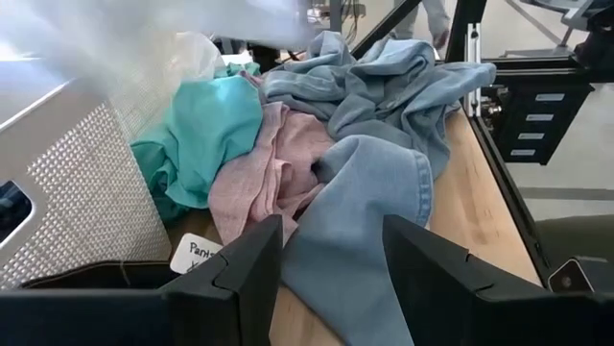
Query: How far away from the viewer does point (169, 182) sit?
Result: 32.9 centimetres
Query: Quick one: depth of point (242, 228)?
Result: 26.9 centimetres
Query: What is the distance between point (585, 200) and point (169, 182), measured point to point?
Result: 188.1 centimetres
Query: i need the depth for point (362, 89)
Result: 38.7 centimetres
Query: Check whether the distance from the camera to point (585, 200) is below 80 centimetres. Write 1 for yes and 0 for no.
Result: 0
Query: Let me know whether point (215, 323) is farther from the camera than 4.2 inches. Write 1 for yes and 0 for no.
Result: 0
